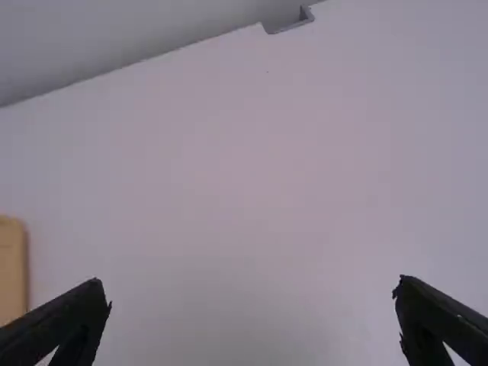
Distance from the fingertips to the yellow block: 33.1 cm.
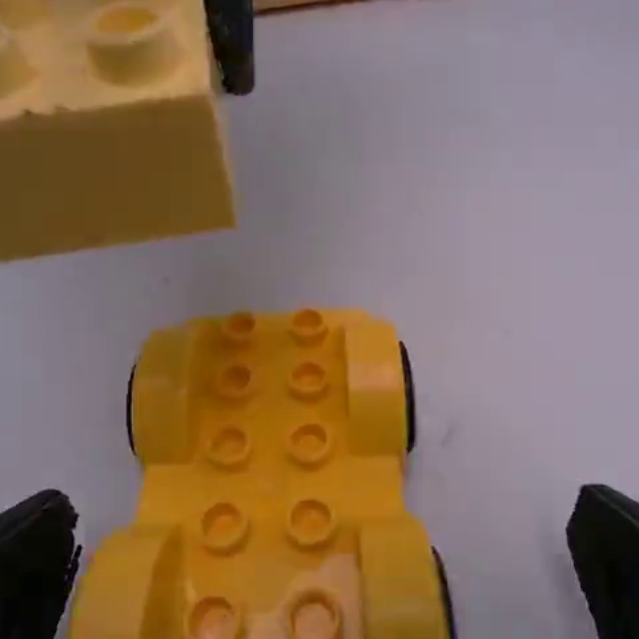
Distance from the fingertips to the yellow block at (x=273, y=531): 1.0 cm.
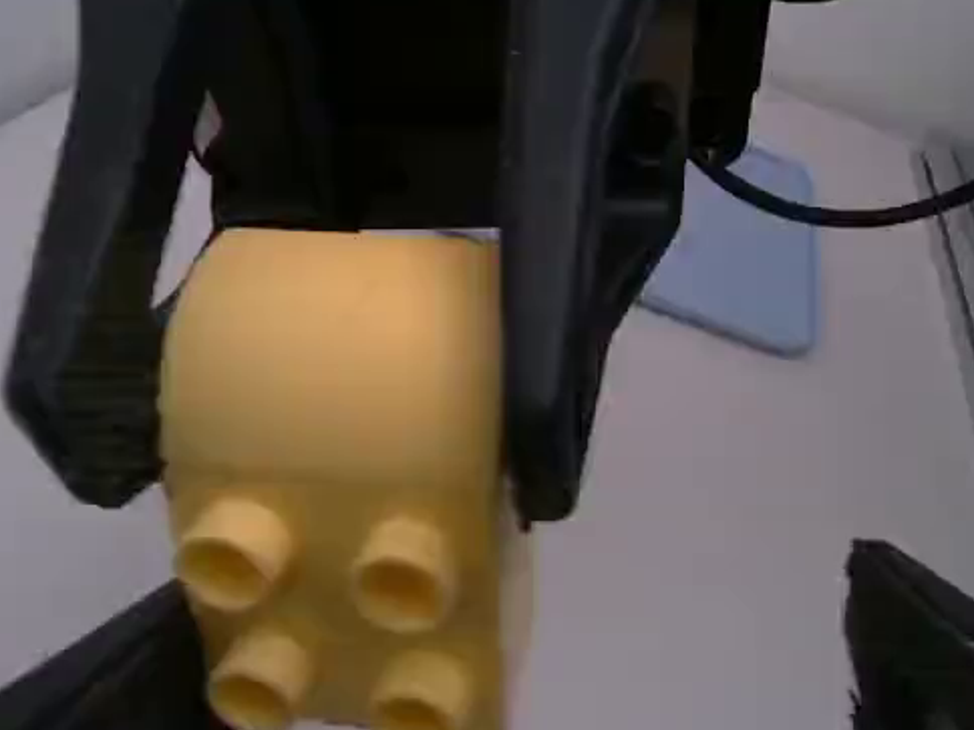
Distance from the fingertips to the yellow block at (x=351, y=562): 3.4 cm.
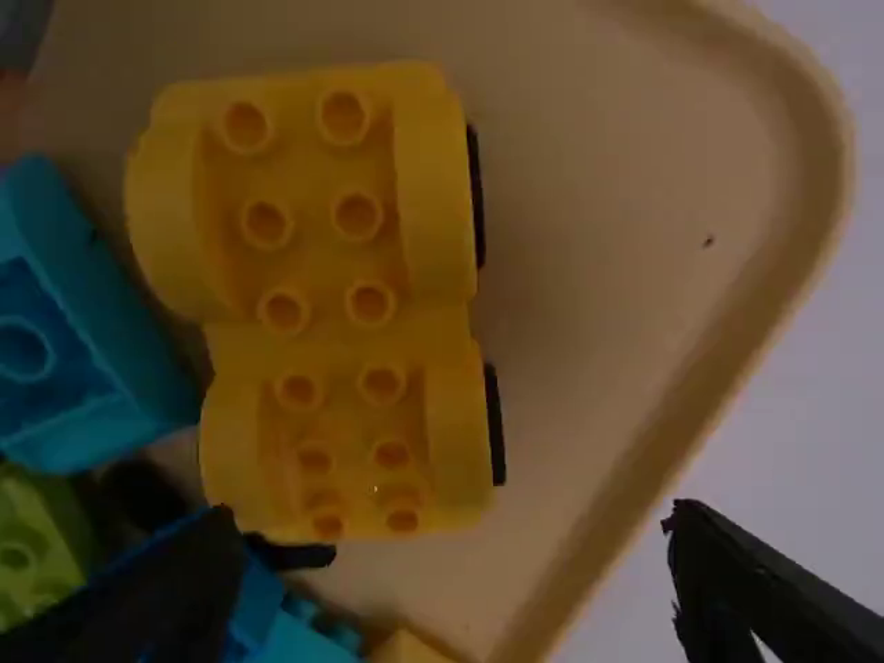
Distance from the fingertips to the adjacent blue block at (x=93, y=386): 7.7 cm.
